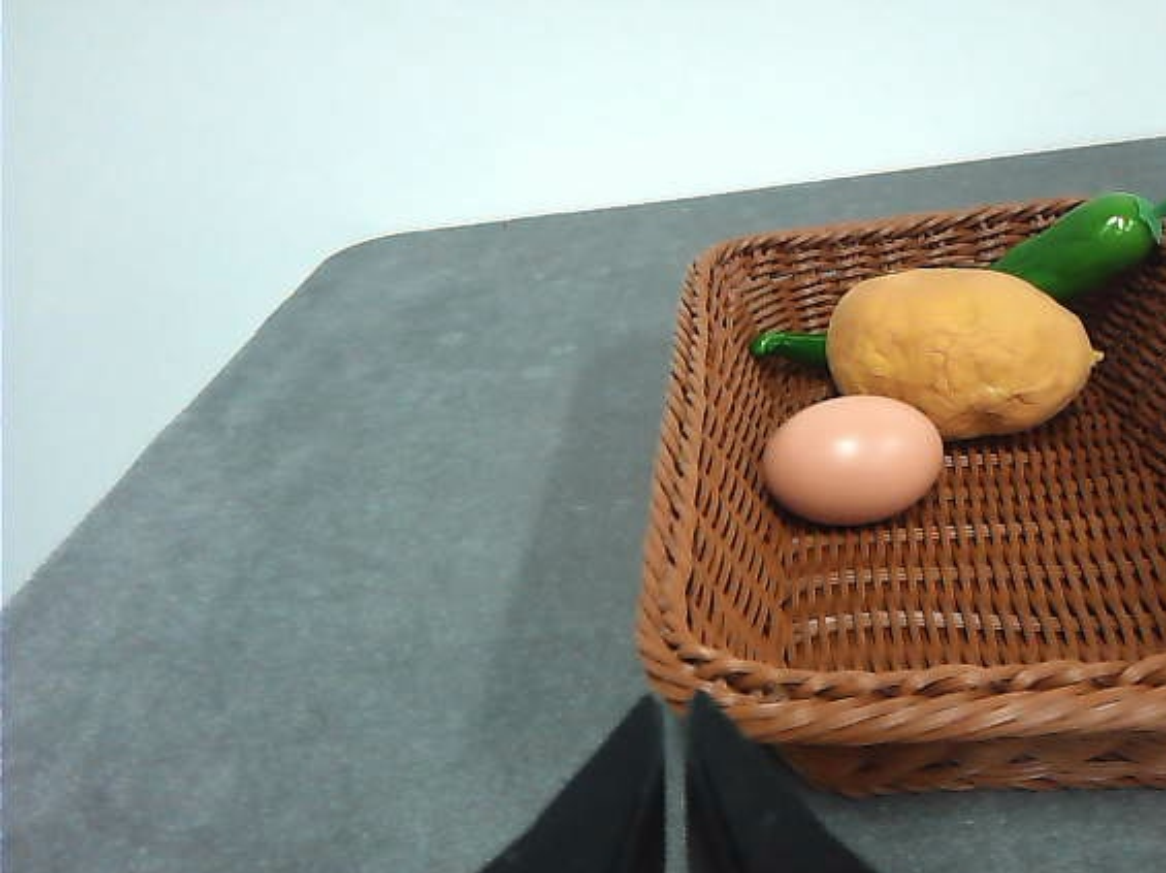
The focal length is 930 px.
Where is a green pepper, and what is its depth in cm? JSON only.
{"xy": [1078, 246], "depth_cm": 36.4}
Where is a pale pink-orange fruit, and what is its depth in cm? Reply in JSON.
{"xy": [851, 457], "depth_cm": 30.1}
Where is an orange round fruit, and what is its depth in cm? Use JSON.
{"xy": [964, 347], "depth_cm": 32.1}
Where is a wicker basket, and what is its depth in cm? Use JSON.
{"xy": [723, 599], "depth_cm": 25.5}
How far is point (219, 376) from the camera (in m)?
0.536
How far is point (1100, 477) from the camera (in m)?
0.332
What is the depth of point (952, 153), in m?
0.694
